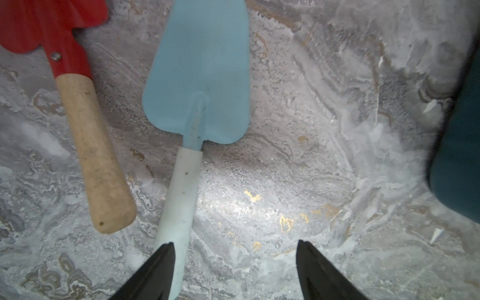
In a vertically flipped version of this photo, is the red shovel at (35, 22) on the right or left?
Left.
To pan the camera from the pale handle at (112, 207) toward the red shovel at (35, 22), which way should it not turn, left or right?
Right.
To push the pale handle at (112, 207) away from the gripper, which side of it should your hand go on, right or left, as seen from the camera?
Right.
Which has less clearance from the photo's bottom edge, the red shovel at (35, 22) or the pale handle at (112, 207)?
The pale handle.
